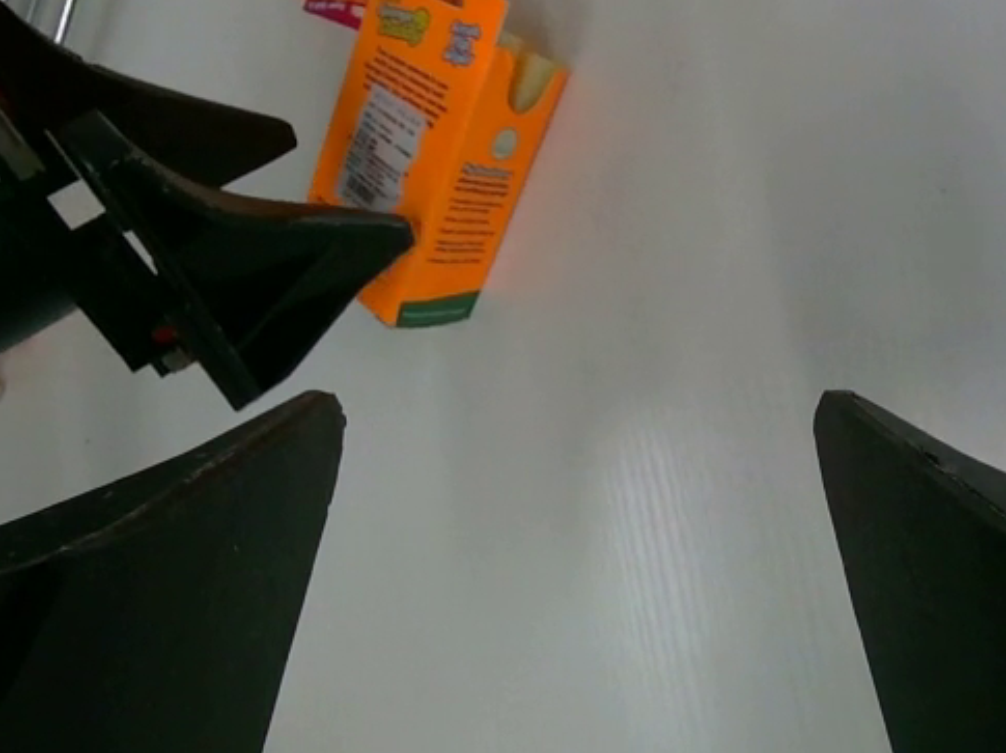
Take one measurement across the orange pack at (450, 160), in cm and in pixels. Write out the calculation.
Real size: about 8.1 cm
Opposite edges: (334, 114), (520, 189)
Size in pixels = sqrt((520 - 334)^2 + (189 - 114)^2) = 201 px
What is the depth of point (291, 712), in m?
0.419
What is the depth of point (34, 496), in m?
0.571
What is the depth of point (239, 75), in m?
0.443
